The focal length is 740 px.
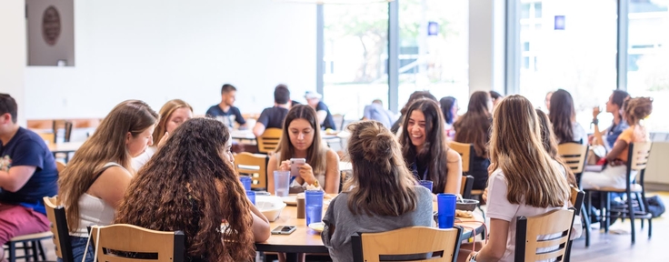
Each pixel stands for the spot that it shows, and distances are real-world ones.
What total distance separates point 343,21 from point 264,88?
1.76 meters

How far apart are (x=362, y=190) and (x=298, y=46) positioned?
950cm

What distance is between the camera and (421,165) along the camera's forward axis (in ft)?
13.4

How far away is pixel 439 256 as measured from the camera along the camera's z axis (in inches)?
98.0

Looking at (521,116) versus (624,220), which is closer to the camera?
(521,116)

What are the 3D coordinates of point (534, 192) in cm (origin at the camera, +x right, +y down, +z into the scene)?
(76, 23, 279)

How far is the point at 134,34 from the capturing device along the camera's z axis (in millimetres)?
9898

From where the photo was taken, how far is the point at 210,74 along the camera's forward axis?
10789mm

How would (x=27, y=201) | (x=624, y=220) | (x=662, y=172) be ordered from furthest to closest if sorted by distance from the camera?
(x=662, y=172), (x=624, y=220), (x=27, y=201)

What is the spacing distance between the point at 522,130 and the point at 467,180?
45.2 inches

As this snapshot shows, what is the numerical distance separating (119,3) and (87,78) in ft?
3.60

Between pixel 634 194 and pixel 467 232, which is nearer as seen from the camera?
pixel 467 232

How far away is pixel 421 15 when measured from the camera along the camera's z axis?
11203 mm

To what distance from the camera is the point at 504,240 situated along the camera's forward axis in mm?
2803

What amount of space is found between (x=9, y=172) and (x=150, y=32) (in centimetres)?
627

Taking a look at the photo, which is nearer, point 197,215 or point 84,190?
point 197,215

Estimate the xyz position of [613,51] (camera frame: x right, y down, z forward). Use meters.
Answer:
(3.45, -0.99, 9.16)

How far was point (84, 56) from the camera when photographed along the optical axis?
30.9ft

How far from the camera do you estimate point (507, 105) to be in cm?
291

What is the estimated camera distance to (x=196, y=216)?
2434 millimetres

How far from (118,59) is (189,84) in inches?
45.3

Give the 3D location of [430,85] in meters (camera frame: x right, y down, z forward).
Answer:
(1.45, -0.69, 11.16)

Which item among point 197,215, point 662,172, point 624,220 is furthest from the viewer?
point 662,172
